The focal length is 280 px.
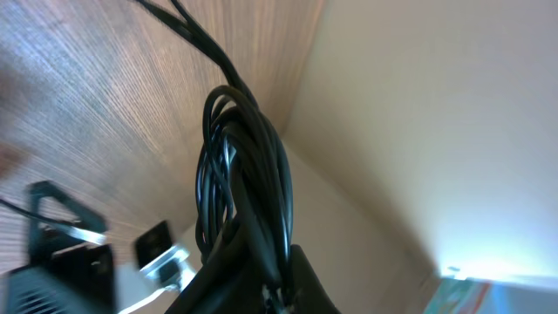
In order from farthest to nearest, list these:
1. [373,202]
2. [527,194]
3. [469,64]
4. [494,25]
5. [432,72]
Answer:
1. [373,202]
2. [527,194]
3. [432,72]
4. [469,64]
5. [494,25]

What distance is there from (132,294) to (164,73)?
22.3 centimetres

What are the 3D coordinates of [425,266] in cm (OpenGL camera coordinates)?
(51.9, -38.4, -99.3)

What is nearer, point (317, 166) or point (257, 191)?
point (257, 191)

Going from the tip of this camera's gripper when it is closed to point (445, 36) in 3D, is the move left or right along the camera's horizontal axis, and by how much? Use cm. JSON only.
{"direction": "right", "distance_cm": 24.3}

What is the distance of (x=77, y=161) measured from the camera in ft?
0.993

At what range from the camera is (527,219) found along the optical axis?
21.41 inches

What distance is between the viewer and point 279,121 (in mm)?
854

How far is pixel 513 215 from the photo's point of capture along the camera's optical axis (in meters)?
0.559

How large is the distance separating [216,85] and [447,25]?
0.340 meters

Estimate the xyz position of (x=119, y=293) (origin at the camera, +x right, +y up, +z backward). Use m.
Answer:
(-0.139, -0.118, -0.243)

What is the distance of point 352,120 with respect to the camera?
2.315ft

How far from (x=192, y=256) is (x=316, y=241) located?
0.423 meters

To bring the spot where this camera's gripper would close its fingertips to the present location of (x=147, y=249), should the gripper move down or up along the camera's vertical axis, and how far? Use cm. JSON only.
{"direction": "down", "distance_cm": 5.2}

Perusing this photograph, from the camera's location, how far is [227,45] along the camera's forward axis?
36.5 centimetres

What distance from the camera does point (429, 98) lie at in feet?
1.652

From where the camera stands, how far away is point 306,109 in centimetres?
81.7

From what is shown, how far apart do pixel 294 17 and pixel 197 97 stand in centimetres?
20.2

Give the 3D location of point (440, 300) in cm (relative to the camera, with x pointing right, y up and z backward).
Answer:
(53.3, -47.1, -92.4)

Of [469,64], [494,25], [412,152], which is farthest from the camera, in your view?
[412,152]

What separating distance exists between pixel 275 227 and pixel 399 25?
0.466m

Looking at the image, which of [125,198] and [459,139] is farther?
[459,139]

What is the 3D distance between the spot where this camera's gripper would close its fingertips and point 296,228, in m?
0.923

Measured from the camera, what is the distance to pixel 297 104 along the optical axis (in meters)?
0.823

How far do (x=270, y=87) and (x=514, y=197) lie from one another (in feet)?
1.692

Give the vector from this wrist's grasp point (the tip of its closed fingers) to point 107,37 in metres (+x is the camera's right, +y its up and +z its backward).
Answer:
(-0.139, 0.132, -0.133)

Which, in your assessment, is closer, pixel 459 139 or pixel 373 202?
pixel 459 139
